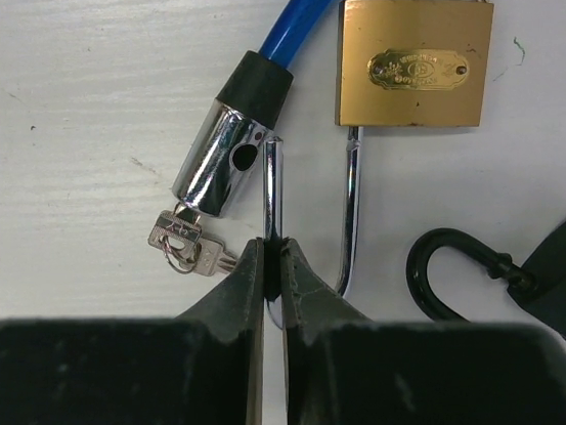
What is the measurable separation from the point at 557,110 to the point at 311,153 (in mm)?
104

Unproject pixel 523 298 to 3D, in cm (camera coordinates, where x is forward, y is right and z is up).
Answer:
(17.1, 10.2, -3.7)

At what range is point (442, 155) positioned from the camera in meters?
0.17

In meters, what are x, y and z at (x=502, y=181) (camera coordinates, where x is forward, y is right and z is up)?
(0.172, 0.094, 0.013)

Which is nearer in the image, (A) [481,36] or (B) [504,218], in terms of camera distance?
(A) [481,36]

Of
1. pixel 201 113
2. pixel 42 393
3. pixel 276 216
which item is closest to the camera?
pixel 42 393

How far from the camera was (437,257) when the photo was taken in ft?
0.59

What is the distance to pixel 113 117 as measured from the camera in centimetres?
15.8

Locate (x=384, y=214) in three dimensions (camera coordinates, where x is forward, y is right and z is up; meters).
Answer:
(0.174, 0.044, -0.001)

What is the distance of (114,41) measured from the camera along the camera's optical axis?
0.15 m

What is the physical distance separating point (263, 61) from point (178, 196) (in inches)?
2.25

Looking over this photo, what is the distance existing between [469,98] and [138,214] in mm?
139

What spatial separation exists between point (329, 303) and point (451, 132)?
0.11m

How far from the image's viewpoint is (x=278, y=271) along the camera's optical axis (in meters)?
0.11

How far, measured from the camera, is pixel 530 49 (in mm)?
158

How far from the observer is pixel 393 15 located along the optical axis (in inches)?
5.41

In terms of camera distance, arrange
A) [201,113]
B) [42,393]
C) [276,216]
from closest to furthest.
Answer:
[42,393], [276,216], [201,113]

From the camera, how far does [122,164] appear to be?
0.16 m

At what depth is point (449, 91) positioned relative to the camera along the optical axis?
145 millimetres

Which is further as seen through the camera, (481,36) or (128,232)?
(128,232)

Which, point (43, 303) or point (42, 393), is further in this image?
point (43, 303)

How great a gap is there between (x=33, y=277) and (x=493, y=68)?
0.703 feet
